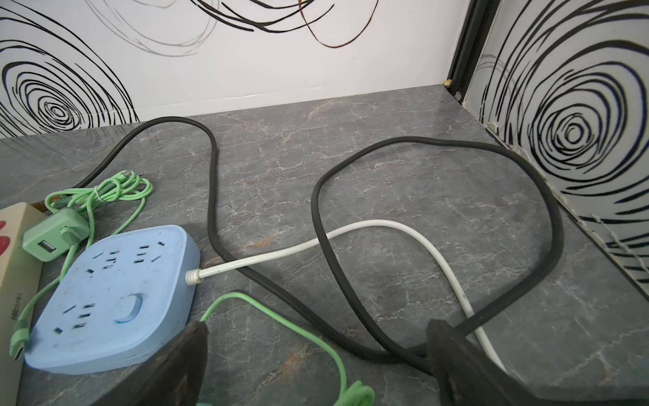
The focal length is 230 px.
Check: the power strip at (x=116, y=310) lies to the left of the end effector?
Yes
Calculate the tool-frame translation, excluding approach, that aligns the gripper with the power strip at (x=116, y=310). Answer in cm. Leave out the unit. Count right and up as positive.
-14.0, -4.5
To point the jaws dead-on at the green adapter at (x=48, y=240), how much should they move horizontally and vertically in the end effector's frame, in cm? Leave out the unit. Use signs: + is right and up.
-25.4, -3.7
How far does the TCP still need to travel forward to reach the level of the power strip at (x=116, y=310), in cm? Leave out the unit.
4.5
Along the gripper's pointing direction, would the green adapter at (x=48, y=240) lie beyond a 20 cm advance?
No
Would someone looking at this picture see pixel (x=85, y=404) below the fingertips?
Yes
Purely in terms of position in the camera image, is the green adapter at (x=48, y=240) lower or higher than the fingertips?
Higher
